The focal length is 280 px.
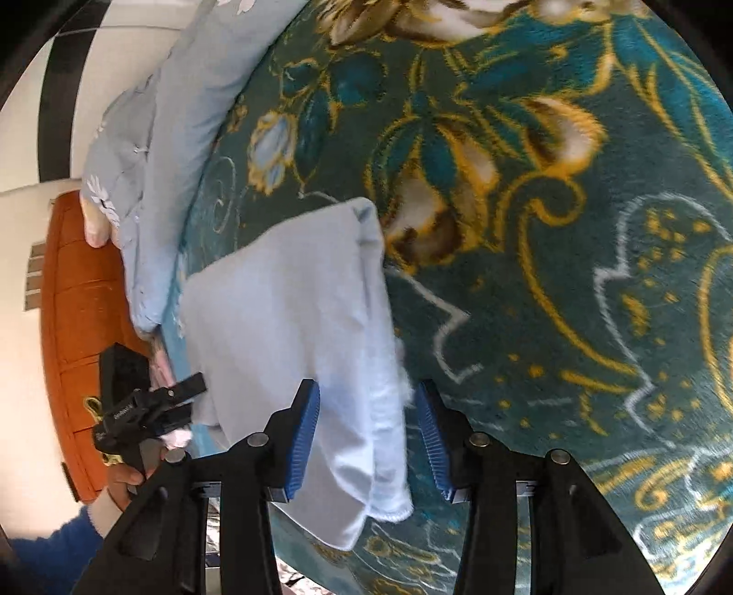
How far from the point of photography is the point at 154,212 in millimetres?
275

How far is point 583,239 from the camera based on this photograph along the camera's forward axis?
68 mm

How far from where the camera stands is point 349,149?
0.403ft

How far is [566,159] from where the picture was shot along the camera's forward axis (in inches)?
2.56

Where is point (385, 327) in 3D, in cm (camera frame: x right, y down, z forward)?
(0.8, 0.5, 11.7)

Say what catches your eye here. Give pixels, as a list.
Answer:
- orange headboard (77, 320)

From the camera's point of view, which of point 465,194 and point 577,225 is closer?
point 577,225

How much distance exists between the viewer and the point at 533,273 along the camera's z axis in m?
0.082

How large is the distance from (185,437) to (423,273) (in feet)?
2.250

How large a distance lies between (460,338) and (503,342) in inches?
0.67

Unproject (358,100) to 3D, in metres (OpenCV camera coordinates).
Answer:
(-0.004, -0.110, 0.114)

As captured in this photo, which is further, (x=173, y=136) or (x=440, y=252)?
(x=173, y=136)

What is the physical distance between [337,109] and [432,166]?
7.2cm

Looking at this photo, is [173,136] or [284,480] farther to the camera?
[173,136]

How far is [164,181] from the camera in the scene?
23.7cm

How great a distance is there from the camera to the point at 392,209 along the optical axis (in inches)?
4.47

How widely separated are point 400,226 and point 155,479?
5.00 inches

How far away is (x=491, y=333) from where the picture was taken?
0.312 ft
